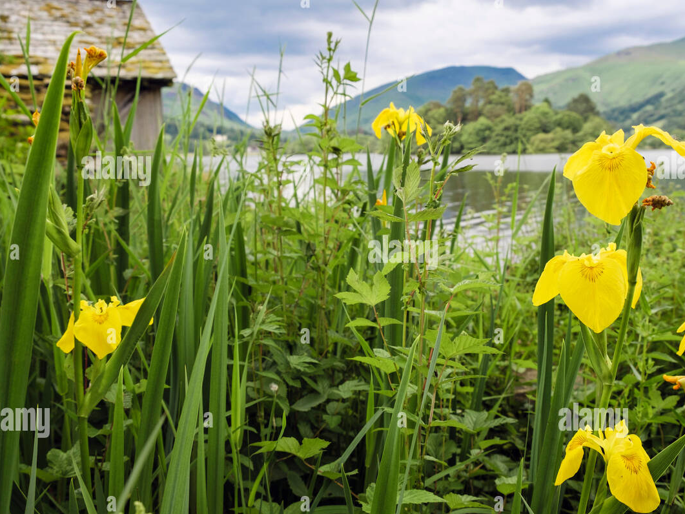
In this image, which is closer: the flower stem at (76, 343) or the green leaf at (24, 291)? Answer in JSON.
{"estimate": "green leaf"}
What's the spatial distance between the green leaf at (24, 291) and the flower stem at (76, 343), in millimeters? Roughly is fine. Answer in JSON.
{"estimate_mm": 148}
